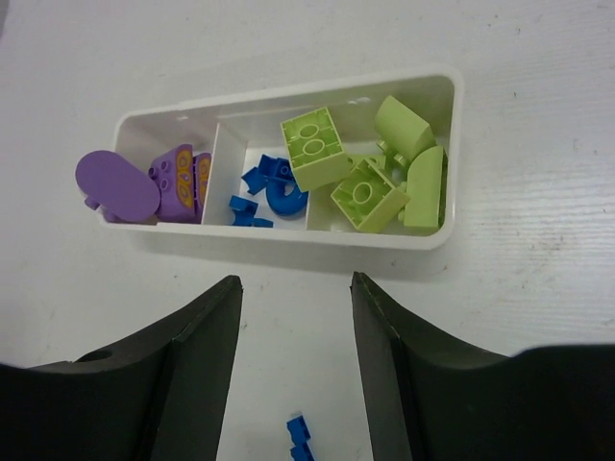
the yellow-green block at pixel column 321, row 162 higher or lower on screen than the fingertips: higher
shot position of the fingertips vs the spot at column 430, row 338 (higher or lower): higher
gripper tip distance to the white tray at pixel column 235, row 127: 7 inches
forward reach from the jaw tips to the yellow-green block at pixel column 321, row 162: 3 inches
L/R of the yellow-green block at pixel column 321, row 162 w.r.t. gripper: right
